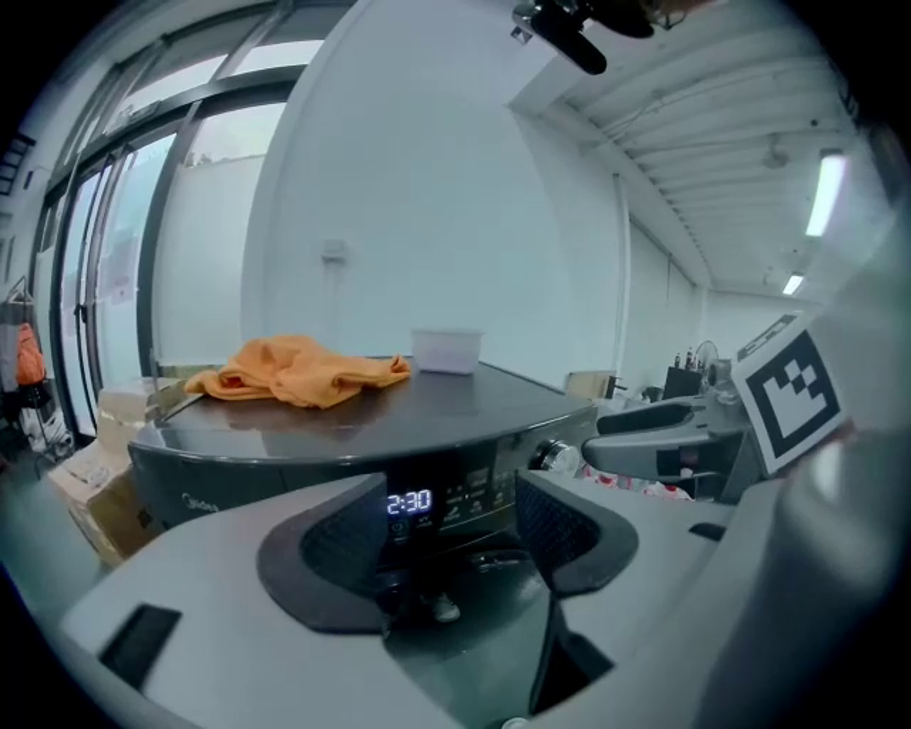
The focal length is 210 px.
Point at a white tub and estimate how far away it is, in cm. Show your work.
Location: (447, 350)
Edge pixels: (412, 352), (478, 352)
Size in the image = 478 - 412 = 66 px
True size ~ 14.0 cm
Depth = focal length * true size / size in the image = 210 * 14.0 / 66 = 44.5 cm
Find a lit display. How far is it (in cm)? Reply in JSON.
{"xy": [407, 503], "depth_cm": 16.8}
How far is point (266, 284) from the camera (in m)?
0.654
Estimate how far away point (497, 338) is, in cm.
105.0
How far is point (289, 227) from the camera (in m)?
0.636
